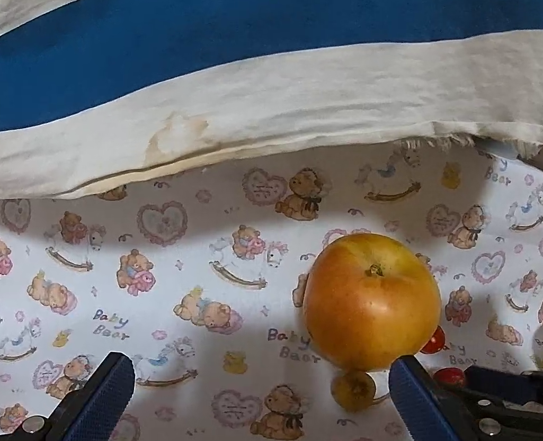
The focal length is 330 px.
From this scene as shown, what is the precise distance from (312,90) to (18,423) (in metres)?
0.243

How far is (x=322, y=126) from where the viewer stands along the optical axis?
0.444 ft

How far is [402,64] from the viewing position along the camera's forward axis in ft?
0.404

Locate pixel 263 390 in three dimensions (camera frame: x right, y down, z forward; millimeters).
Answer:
(-4, 100, 174)

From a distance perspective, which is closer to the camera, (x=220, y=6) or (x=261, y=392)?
(x=220, y=6)

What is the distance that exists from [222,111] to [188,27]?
4.3cm

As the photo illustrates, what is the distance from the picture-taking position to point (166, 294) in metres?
0.226

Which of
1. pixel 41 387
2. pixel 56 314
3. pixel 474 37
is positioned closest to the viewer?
pixel 474 37

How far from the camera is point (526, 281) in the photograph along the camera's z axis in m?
0.236

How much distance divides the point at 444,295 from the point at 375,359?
0.122 m

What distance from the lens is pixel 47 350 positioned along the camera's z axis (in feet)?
0.597

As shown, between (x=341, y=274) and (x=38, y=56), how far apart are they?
0.198 meters

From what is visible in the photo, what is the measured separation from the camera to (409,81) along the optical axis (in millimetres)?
125

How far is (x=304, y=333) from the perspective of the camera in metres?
0.217

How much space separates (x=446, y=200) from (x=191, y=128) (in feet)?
0.589

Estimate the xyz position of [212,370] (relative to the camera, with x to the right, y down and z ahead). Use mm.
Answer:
(-36, 92, 184)

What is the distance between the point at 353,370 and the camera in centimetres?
17.2

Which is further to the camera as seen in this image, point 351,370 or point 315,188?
point 315,188

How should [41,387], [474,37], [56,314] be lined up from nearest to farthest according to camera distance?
[474,37]
[41,387]
[56,314]

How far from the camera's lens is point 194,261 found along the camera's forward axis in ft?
0.747

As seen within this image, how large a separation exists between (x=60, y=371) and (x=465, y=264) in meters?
0.314

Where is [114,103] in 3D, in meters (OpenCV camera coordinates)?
(-0.071, -0.056, 0.131)

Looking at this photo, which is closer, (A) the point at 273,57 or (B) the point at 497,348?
(A) the point at 273,57
